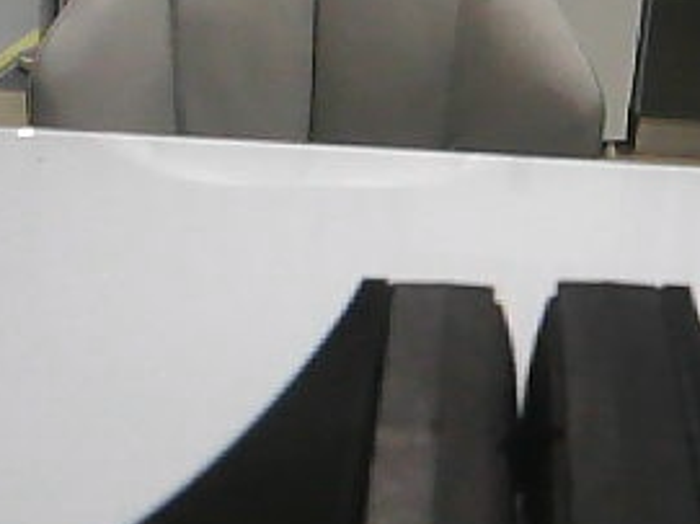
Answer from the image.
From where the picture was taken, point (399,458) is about 9.1 cm away.
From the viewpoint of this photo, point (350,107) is 119.9 cm away.
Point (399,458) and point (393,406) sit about 0.6 cm from each other.
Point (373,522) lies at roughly 8.5 cm from the camera.
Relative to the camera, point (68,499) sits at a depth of 50.3 cm.
